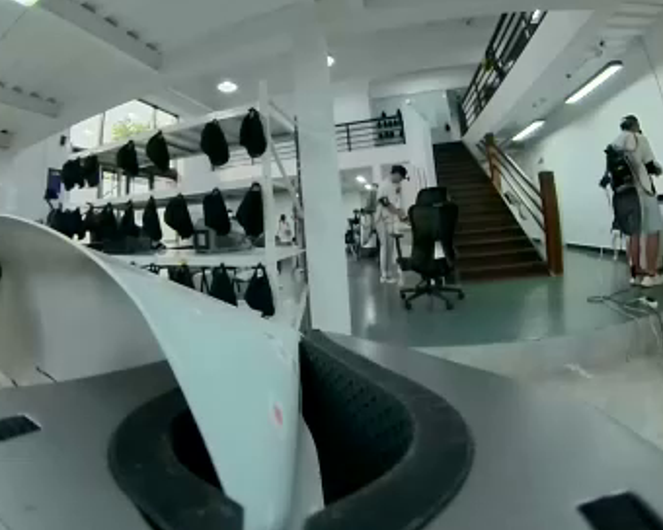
| Euclidean distance pixel (129, 143) to pixel (39, 160) (feet) | 14 |
| Euclidean distance pixel (560, 0) to pixel (340, 320) (feet) | 9 |
| Euclidean distance pixel (45, 88) to pixel (326, 104) (feet) | 11 |
| more remote of pixel (326, 104) and pixel (548, 141) | pixel (548, 141) |
| depth to pixel (340, 320) (feet) | 6 |
| pixel (39, 160) distance to camera (feet) | 12 |
